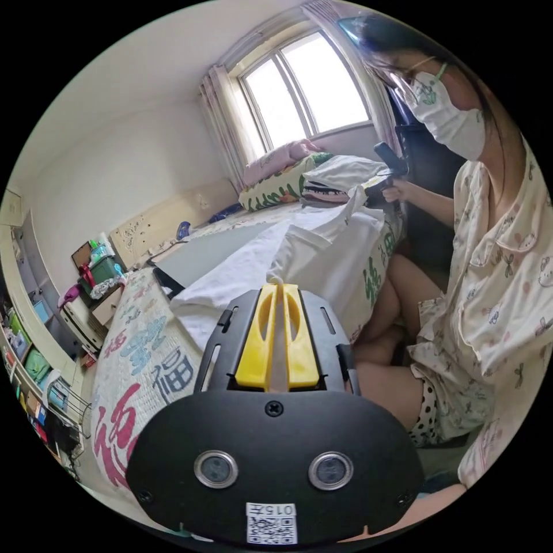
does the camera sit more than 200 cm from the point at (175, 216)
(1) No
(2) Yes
(2) Yes

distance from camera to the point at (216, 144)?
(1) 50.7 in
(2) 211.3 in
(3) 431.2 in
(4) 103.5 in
(4) 103.5 in

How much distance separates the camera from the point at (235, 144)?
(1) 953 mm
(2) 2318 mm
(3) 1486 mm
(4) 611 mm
(2) 2318 mm

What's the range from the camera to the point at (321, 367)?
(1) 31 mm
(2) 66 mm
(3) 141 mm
(2) 66 mm

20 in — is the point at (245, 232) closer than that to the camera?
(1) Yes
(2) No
(2) No

